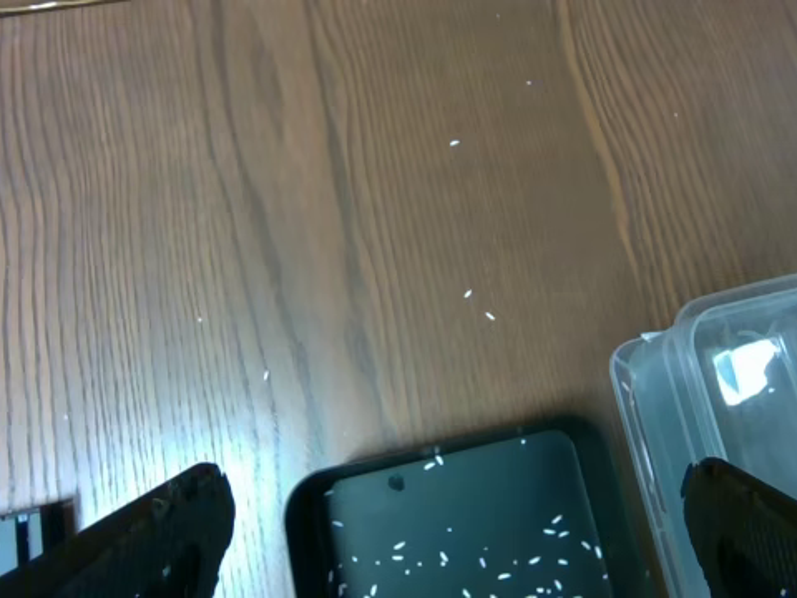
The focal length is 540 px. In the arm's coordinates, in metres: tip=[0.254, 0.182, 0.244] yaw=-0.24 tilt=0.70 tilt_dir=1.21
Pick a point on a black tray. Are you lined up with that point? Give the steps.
Black tray: at (434, 512)
Where the gripper would land if lowered straight down: (411, 448)
Error right in the image ~ 0.014 m
Error up in the image ~ -0.038 m
Image right, in the arm's axes = (cos(yaw), sin(yaw)) = (cos(-0.24), sin(-0.24)) = (0.971, -0.238)
Image up, in the arm's axes = (-sin(yaw), cos(yaw)) = (0.238, 0.971)
Move = error right * image right + error up * image up = 0.014 * (0.971, -0.238) + (-0.038) * (0.238, 0.971) = (0.005, -0.040) m
New position = tip + move = (0.254, 0.182) + (0.005, -0.040) = (0.259, 0.142) m
Length of the move = sqrt(0.005**2 + (-0.040)**2) = 0.040 m
Lined up (within 0.02 m)? 0.040 >= 0.02, so no
